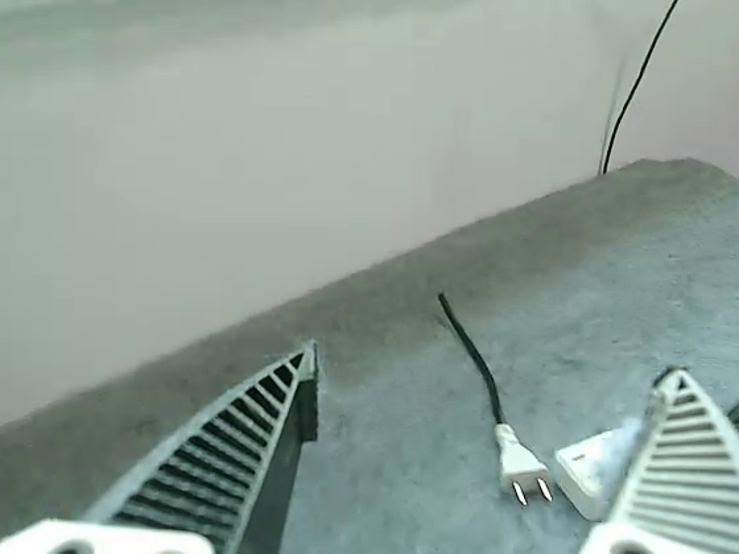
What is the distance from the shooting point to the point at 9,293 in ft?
1.22

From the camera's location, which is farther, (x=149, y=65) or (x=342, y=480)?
(x=149, y=65)

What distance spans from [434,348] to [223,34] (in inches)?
9.34

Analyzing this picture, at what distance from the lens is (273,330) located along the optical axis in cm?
33.3

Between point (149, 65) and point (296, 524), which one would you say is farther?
point (149, 65)

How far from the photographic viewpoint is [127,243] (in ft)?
1.32

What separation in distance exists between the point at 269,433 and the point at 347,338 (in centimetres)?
21.8

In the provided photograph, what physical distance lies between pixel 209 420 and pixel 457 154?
0.44 m

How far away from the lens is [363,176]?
485mm

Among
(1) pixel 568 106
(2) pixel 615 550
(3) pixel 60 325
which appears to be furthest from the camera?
(1) pixel 568 106

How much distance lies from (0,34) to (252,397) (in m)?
0.29

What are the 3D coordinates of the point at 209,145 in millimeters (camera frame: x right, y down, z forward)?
(-110, -90, 406)

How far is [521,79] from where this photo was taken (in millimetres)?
553

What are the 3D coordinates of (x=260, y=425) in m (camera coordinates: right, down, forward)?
(-0.019, 0.026, 0.106)

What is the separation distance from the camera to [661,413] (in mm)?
98

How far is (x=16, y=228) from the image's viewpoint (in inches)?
14.04

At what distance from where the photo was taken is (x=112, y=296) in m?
0.41

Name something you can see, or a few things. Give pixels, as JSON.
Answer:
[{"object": "white socket", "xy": [597, 468]}, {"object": "two-prong plug", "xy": [520, 461]}]
